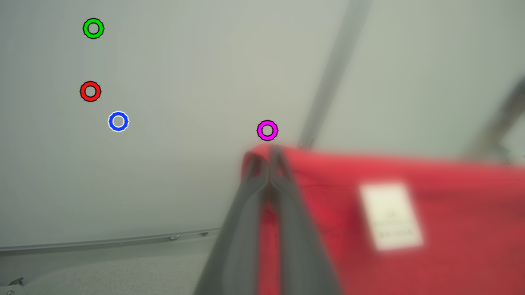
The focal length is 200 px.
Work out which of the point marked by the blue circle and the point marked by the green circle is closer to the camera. The point marked by the green circle.
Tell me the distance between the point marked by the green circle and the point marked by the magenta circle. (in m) 0.370m.
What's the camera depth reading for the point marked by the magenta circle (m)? 0.502m.
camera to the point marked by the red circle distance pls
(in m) 0.347m.
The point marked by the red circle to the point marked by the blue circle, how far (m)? 0.071m.
